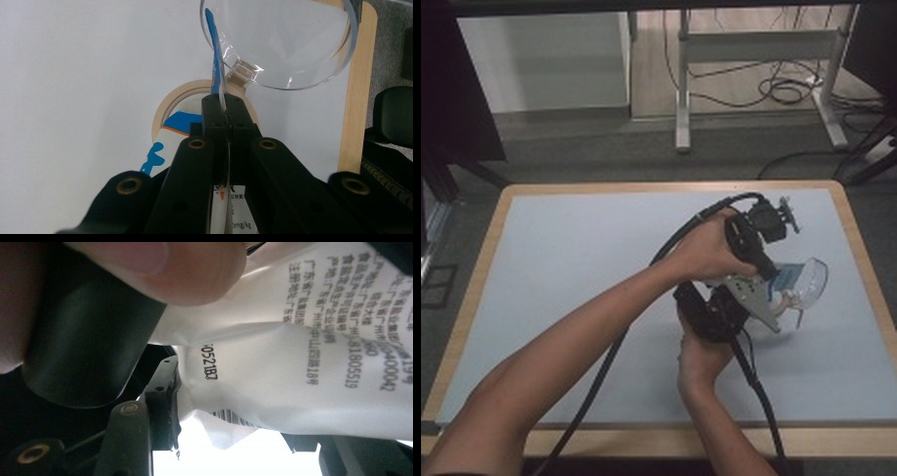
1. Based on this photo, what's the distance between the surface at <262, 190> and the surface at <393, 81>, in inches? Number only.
51.7
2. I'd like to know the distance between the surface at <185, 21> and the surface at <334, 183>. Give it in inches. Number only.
10.1
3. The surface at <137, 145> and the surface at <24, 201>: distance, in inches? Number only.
5.1
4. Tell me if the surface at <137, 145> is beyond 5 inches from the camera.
Yes.
